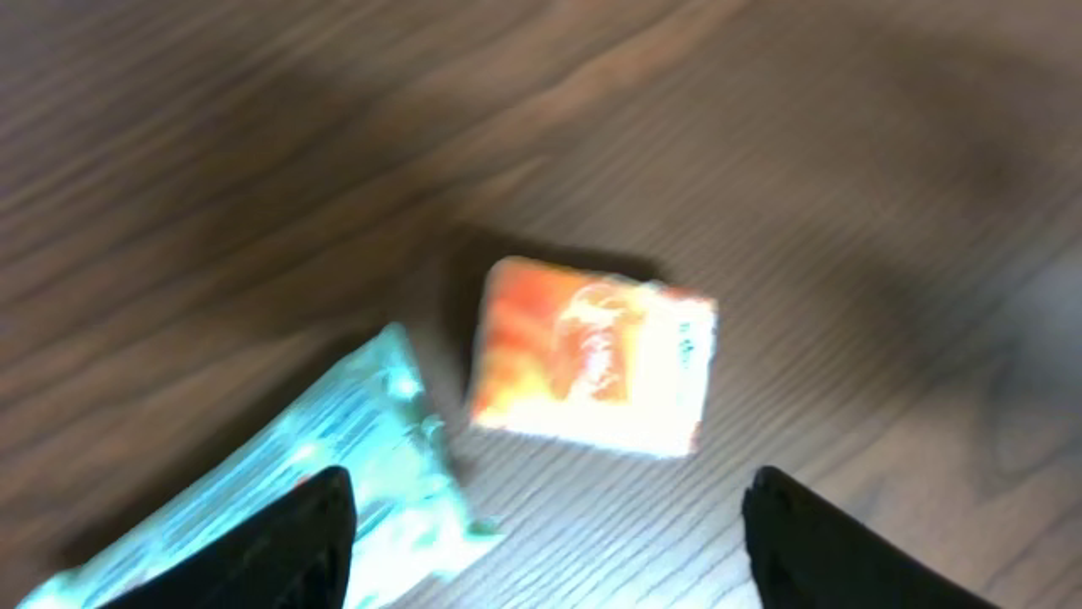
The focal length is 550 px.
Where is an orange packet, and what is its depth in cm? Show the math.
Position in the image: (595, 340)
Edge pixels: (477, 338), (707, 375)
Span in the image = √((707 − 477)² + (375 − 338)²) = 233 px
True span ≈ 7.4 cm
Distance = focal length × true span ÷ span in the image = 550 × 7.4 ÷ 233 = 17.5 cm
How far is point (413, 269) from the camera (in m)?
0.193
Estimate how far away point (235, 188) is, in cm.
18.5
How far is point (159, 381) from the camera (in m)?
0.177
